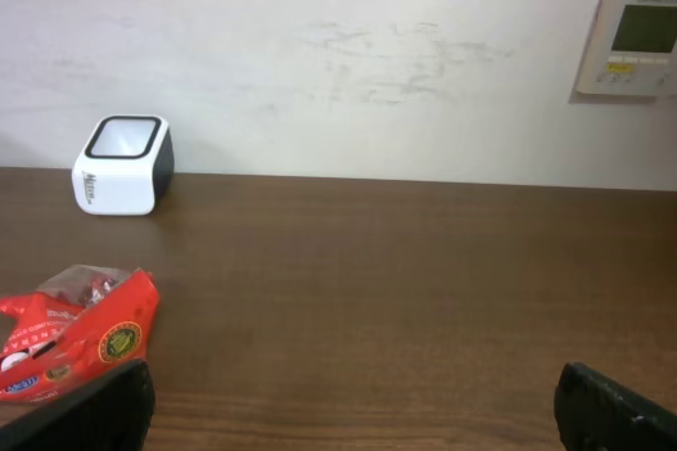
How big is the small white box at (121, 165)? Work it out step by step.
Real span ≈ 11.4 cm
Edge pixels: (75, 165), (174, 165)
Span in the image = 174 - 75 = 99 px
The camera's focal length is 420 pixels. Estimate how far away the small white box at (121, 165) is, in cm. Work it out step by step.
Depth = focal length · real span / span in the image = 420 · 11.4 / 99 = 48.4 cm
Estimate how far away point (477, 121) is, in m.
0.59
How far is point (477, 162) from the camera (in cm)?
61.7
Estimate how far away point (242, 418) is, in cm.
27.0
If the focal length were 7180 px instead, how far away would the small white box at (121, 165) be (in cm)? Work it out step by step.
Depth = focal length · real span / span in the image = 7180 · 11.4 / 99 = 826.8 cm
